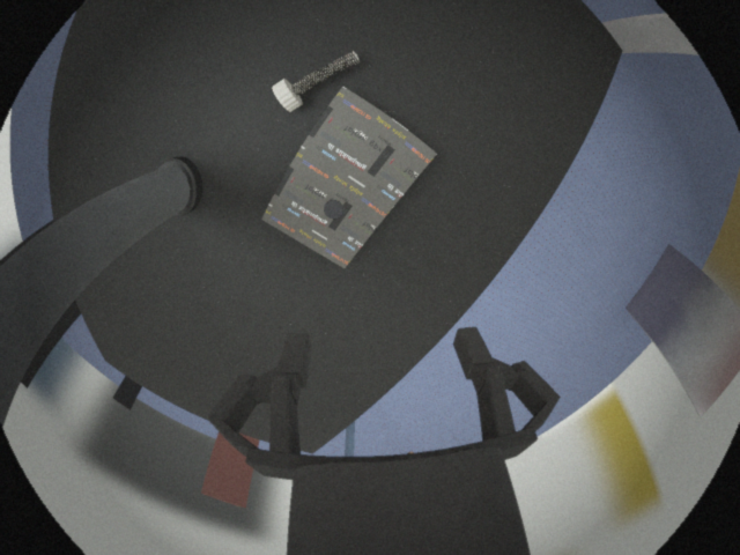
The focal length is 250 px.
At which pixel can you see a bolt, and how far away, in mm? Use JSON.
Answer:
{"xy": [293, 91], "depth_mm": 203}

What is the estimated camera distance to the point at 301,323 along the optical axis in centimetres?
42.0

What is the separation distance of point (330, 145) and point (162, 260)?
375mm

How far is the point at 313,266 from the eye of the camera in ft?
1.168

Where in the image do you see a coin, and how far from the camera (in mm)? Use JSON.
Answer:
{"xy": [333, 208], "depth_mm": 280}

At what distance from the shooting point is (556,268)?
3.696ft

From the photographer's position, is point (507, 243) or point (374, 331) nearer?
point (507, 243)

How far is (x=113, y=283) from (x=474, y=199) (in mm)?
787

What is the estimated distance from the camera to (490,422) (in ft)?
0.227

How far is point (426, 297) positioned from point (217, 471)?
5.805ft

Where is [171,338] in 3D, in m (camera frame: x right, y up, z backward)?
(-0.496, -0.152, -0.466)

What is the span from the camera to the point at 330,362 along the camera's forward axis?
48.2cm

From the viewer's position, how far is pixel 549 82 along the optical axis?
0.637 feet

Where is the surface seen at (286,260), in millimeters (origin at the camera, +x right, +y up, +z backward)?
(-124, 25, -350)

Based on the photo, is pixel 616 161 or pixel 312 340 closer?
pixel 312 340

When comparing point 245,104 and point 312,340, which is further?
point 312,340

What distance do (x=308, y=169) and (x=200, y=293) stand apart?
12.46 inches

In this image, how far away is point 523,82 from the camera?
20.2cm

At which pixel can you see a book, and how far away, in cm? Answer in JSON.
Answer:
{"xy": [347, 174], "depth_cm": 25.9}

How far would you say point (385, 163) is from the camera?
0.253m
